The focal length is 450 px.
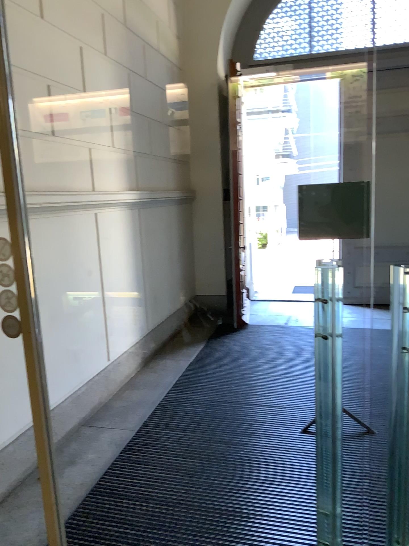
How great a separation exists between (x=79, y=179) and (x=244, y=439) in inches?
93.7

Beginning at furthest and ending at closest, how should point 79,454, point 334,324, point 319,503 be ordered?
point 79,454
point 319,503
point 334,324

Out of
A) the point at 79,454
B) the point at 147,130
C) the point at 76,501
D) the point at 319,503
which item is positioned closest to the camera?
the point at 319,503

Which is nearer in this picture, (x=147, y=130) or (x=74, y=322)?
(x=74, y=322)

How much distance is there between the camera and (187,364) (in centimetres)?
478

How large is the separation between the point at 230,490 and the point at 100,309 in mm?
1916

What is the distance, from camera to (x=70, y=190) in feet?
11.6

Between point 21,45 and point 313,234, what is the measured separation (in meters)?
2.37

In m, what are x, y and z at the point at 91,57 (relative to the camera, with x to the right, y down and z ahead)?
(-0.95, -1.77, 3.83)

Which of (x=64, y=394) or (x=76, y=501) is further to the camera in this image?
(x=64, y=394)

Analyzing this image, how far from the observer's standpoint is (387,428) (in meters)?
3.23

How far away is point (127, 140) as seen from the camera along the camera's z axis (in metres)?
4.42

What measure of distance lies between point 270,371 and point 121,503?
2.20 m

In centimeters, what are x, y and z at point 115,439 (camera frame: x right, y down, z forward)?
(-65, 127, 334)

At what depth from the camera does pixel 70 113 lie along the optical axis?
3.50 metres

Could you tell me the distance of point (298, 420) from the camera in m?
3.53

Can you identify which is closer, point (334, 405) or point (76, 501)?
point (334, 405)

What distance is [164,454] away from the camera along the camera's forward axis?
315 centimetres

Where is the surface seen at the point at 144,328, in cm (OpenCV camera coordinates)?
(-63, 66, 484)

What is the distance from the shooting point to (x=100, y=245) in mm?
3955

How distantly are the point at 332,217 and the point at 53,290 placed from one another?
2104mm

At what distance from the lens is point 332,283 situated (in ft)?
4.89

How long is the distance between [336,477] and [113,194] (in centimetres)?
299
